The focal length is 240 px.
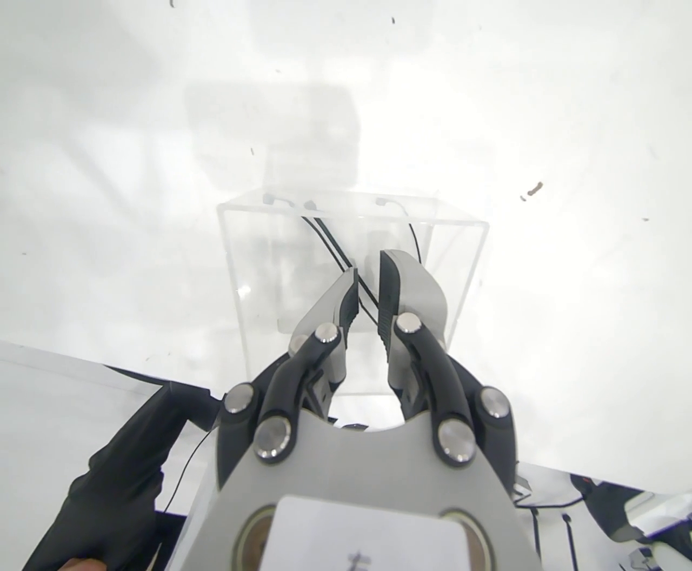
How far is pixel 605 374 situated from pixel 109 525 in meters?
0.932

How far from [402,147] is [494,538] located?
4.96 inches

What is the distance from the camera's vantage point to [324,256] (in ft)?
0.433

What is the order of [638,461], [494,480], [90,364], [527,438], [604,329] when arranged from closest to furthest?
1. [494,480]
2. [604,329]
3. [527,438]
4. [638,461]
5. [90,364]

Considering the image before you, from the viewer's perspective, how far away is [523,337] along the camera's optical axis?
17.5cm

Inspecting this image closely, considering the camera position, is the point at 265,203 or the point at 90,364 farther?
the point at 90,364

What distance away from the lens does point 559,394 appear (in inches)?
8.25

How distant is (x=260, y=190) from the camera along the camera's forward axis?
0.114 metres

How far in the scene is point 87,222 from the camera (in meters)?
0.114

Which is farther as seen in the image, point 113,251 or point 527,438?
point 527,438

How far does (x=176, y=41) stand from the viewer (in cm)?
8.9

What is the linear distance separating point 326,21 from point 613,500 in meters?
2.545

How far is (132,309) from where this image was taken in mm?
136

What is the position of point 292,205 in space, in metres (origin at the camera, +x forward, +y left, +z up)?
(0.114, 0.035, 0.029)

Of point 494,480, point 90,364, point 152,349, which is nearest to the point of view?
point 494,480

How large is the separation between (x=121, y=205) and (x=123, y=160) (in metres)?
0.021

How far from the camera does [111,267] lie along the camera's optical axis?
12.4 cm

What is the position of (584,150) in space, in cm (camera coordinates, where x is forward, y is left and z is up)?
(12.0, -10.8, 5.8)

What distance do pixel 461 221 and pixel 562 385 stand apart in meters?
0.186

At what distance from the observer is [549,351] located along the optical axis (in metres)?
0.184

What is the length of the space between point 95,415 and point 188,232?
1.622 meters

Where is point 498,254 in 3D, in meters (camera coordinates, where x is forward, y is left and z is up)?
(0.142, -0.078, 0.007)

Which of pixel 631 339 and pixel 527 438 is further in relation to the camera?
pixel 527 438
